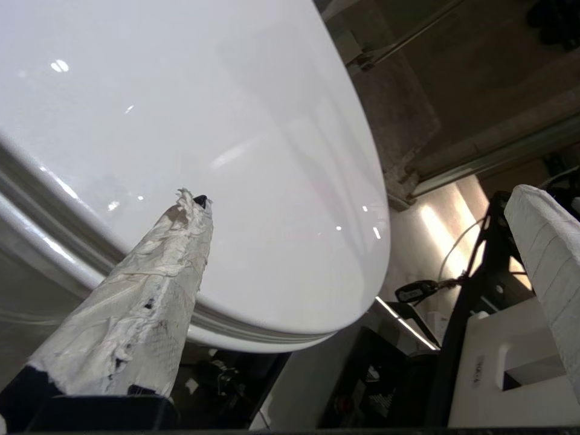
Depth estimate for the point at (58, 307), please.
~59.5 centimetres
How far away from the viewer does the point at (332, 391) sit?
~55.1 centimetres
Not the pixel distance, the real one: how far is the point at (406, 88) from the point at (332, 391)?
~139.3 centimetres
Tell me which of the point at (117, 57) and the point at (406, 88) sits nearer to the lens.
the point at (117, 57)
Estimate the camera's range to the point at (490, 174).
~119.1 centimetres
Say the depth of the point at (291, 140).
~35.7 centimetres
Estimate the distance between the camera and the point at (530, 177).
~112.7 centimetres
